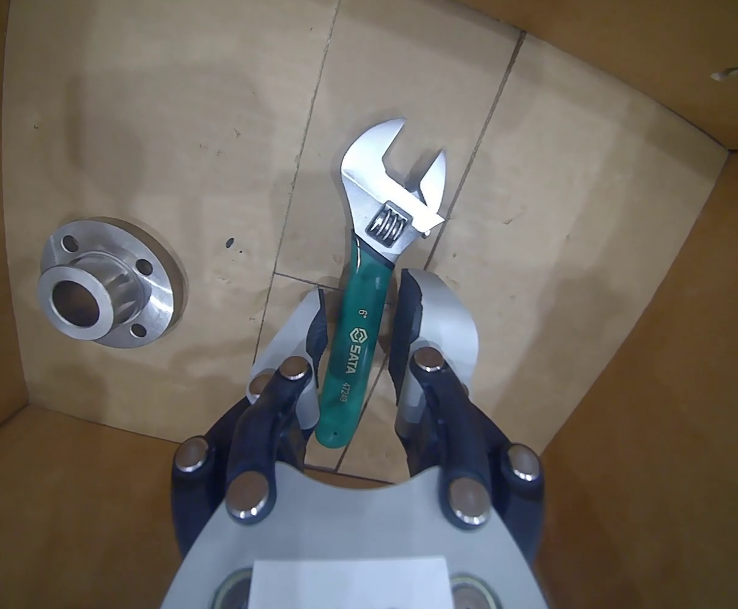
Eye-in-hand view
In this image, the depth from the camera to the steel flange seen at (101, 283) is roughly 10 cm.
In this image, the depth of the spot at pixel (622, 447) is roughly 13 cm.
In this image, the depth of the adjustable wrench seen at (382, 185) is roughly 11 cm.
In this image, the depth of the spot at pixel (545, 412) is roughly 16 cm.
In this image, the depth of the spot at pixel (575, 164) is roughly 11 cm.
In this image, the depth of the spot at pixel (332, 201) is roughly 11 cm.
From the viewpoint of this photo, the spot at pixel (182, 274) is 12 cm away.
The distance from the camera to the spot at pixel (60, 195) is 10 cm.
